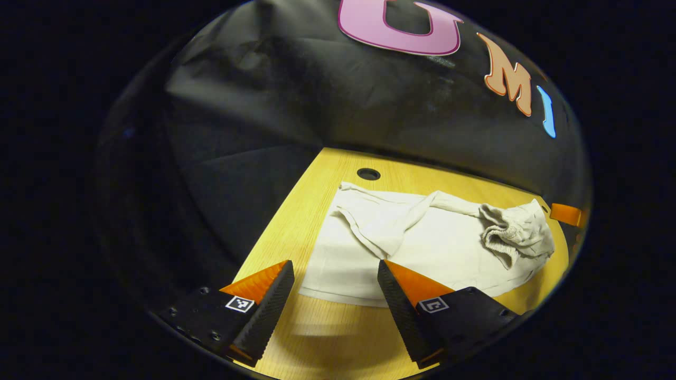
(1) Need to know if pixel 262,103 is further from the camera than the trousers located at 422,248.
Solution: Yes.
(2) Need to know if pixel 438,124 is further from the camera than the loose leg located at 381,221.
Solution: Yes.
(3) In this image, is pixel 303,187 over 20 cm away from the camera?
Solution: Yes.
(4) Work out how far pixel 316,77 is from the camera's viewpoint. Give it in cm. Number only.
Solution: 30.9
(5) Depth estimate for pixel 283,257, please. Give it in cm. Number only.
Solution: 18.6
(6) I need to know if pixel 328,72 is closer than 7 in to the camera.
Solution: No.
